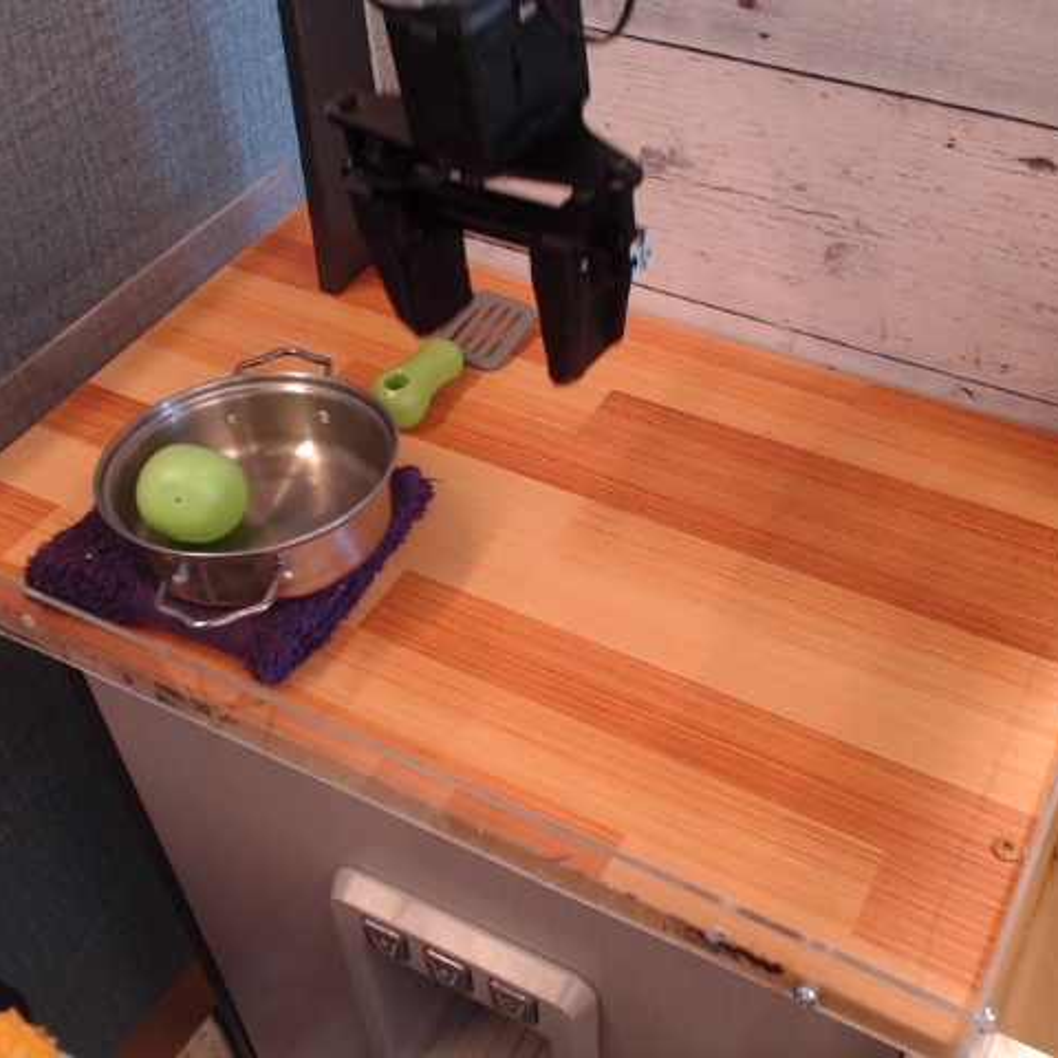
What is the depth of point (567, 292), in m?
0.351
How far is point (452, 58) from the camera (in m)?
0.325
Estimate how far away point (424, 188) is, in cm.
37.4
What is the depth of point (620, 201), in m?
0.336
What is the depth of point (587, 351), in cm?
36.8
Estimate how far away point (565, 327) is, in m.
0.361
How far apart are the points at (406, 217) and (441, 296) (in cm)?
3.2
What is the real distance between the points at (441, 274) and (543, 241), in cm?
6.5
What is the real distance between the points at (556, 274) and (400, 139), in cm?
5.7
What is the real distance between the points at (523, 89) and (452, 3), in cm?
3.7
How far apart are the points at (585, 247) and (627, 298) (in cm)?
3.5
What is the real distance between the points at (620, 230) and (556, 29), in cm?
5.5
